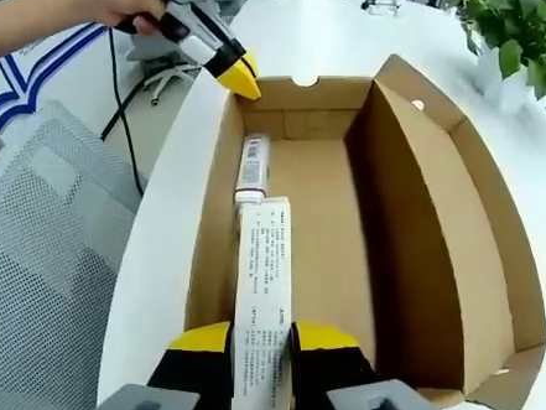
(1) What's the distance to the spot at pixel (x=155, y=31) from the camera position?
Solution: Around 20.2cm.
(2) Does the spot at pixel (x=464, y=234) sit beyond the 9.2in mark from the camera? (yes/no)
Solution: No
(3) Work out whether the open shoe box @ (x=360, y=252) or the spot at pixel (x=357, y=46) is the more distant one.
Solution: Farther: the spot at pixel (x=357, y=46)
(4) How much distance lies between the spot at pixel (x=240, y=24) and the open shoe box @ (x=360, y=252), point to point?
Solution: Approximately 76.1cm.
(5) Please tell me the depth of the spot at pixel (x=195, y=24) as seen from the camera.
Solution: 18.8cm from the camera.
